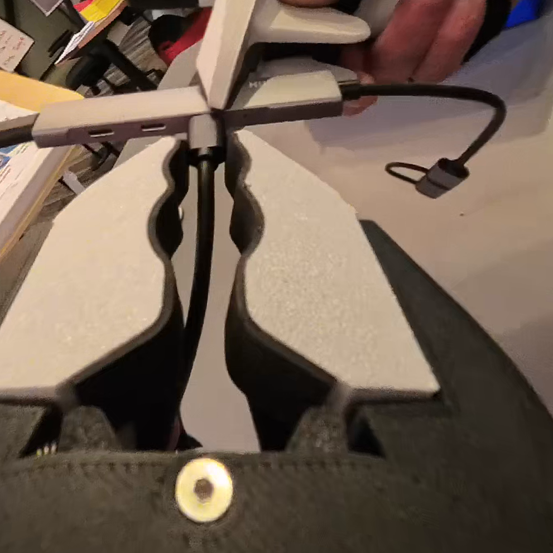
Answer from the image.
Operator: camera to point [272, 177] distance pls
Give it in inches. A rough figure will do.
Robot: 4 in
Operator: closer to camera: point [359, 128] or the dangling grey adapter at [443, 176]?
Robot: The dangling grey adapter at [443, 176]
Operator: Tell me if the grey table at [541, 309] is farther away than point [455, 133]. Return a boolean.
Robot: False
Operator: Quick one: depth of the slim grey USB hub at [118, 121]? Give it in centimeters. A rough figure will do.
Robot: 14 cm
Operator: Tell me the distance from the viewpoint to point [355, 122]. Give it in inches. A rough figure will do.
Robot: 17 in
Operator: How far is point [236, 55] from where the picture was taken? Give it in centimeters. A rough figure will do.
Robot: 14 cm
